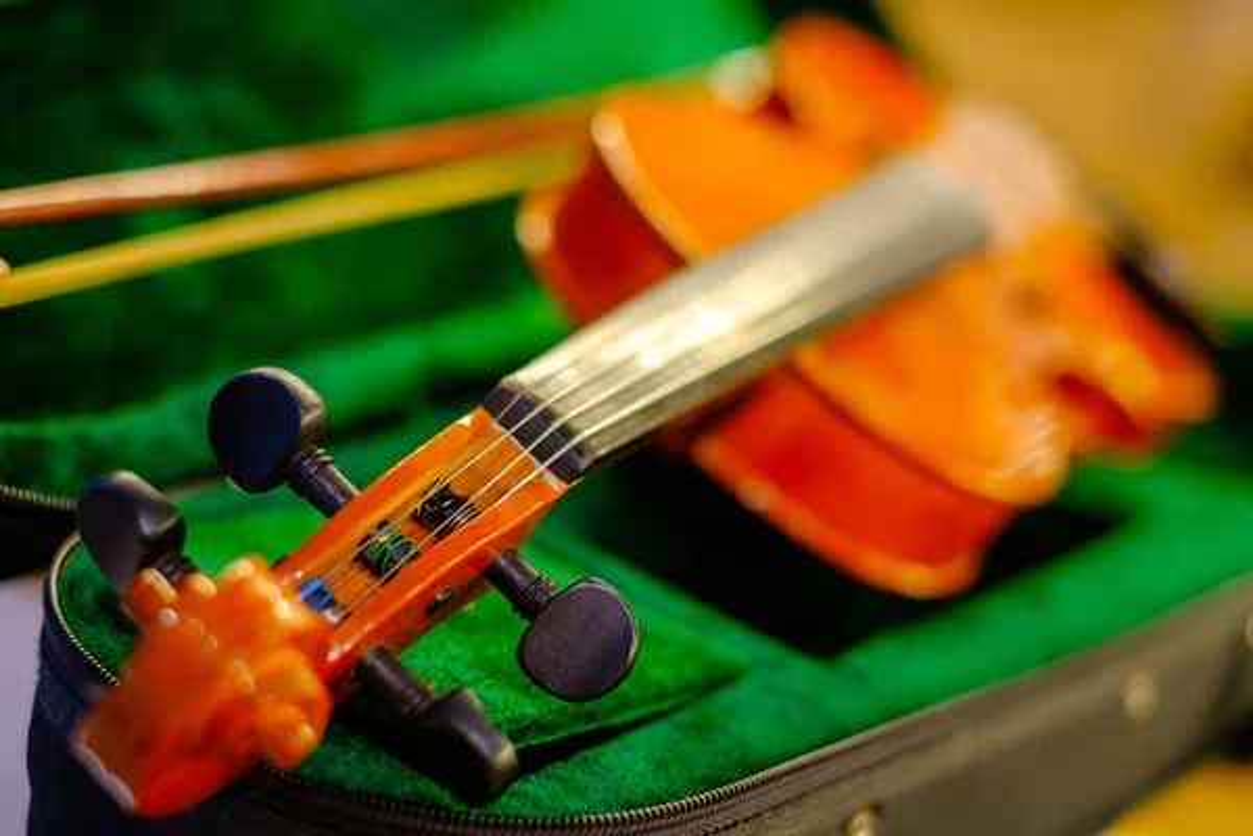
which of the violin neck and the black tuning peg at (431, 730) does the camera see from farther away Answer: violin neck
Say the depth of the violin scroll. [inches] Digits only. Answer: 12.8
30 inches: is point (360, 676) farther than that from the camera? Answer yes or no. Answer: No
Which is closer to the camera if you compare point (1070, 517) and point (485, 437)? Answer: point (485, 437)
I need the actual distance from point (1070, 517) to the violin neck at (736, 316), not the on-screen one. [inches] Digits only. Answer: 7.3
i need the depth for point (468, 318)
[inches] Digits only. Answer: 22.7
